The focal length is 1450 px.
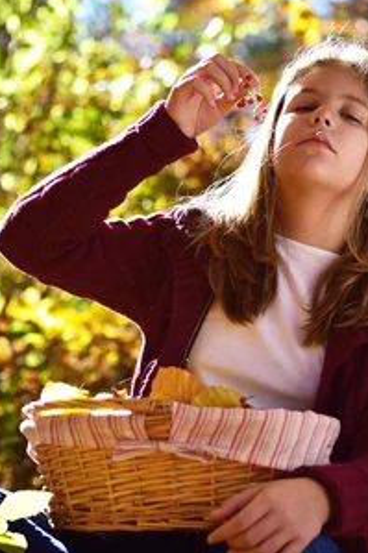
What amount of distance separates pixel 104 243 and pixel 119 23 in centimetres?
286

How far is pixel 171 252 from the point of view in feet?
9.64

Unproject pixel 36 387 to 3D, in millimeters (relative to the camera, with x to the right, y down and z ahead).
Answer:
(-458, 344, 4516)

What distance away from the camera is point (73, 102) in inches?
203

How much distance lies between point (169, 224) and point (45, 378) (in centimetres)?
166

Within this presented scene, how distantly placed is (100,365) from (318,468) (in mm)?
2409

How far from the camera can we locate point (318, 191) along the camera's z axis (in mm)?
2940

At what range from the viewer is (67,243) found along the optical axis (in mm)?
2804

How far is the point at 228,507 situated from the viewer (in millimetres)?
2340

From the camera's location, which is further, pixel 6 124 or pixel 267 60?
pixel 267 60

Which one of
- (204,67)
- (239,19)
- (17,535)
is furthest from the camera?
(239,19)

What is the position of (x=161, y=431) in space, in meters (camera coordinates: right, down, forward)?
(-0.04, 0.25, 2.36)

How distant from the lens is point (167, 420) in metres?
2.35

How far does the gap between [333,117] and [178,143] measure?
0.33 metres

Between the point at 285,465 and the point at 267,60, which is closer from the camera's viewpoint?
the point at 285,465

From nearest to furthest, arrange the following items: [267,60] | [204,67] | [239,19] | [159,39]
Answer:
1. [204,67]
2. [159,39]
3. [239,19]
4. [267,60]

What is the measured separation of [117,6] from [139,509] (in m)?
3.27

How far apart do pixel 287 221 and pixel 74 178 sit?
0.48 m

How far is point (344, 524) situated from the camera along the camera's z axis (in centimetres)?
241

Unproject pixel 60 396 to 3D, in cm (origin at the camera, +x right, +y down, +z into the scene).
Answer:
(-22, 21, 259)

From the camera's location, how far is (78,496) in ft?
8.17

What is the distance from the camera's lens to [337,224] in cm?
299
